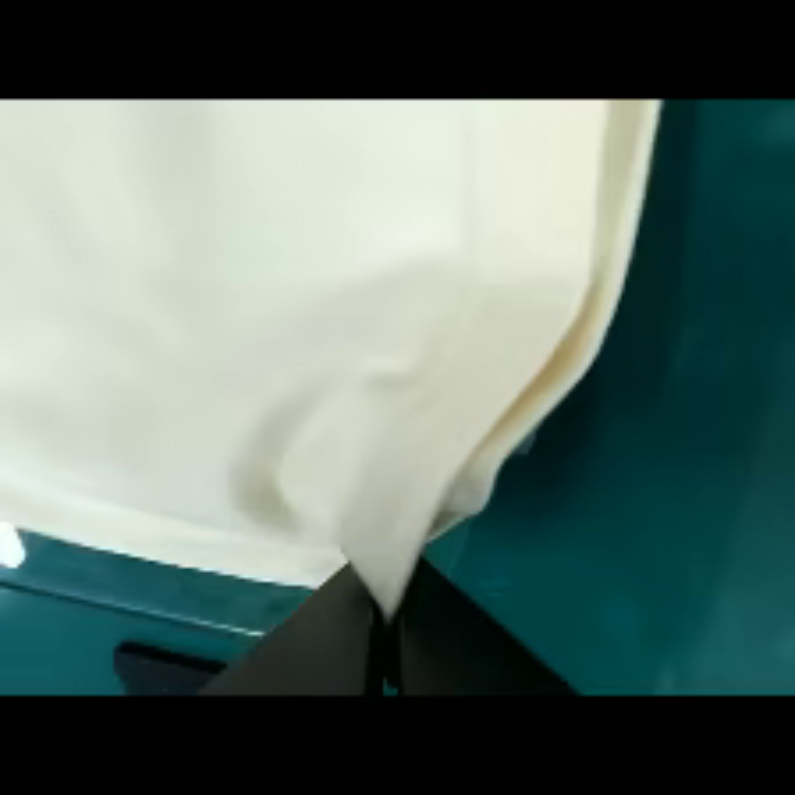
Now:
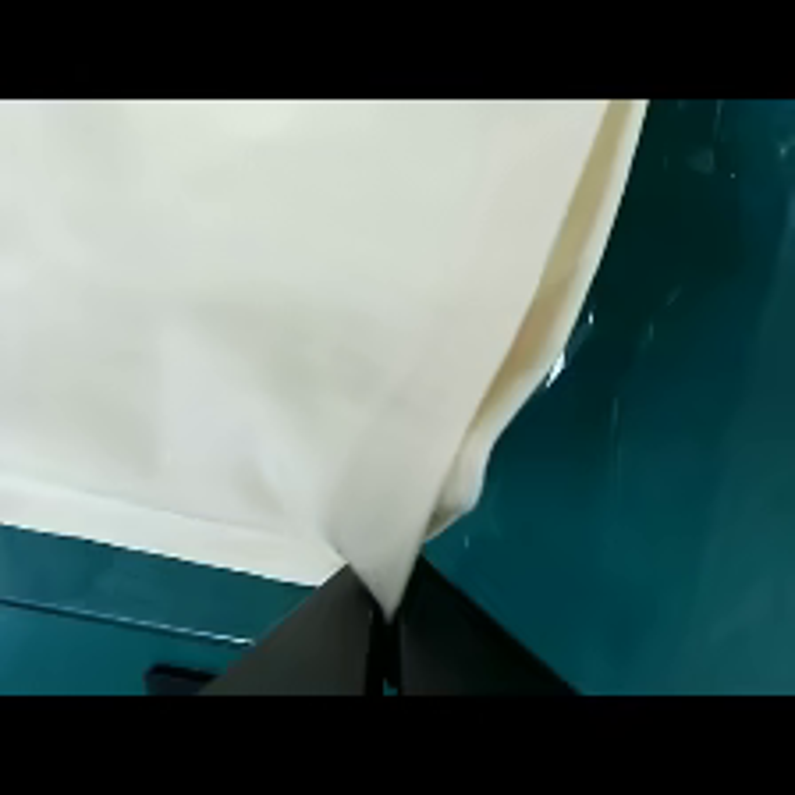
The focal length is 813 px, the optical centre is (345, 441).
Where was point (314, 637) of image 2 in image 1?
on the gripper
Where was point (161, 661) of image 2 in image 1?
[130, 641]
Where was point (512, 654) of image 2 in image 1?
on the gripper
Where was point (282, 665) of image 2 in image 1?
on the gripper
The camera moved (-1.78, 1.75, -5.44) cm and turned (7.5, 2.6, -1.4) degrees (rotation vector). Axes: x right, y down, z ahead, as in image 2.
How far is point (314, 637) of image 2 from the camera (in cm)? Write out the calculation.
In image 1: it moves with the camera, so can't triangulate
Depth ≈ 12.1 cm
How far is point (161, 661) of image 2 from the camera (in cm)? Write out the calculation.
In image 1: (130, 641)
Lens distortion: small
With the camera's turn undone = (130, 641) rotated by (-7.5, -2.6, 1.4) degrees = (73, 756)
Shift in y = 756 - 661 = 95 px
Pixels from centre = 756 - 441 = 315 px
Depth = (focal length × move down - pixels from centre × move ahead) / shift = (813 × 1.75 - 315 × (-5.44)) / 95 = (1422.75 - (-1713.6)) / 95 = 3136.35 / 95 = 33.0 cm
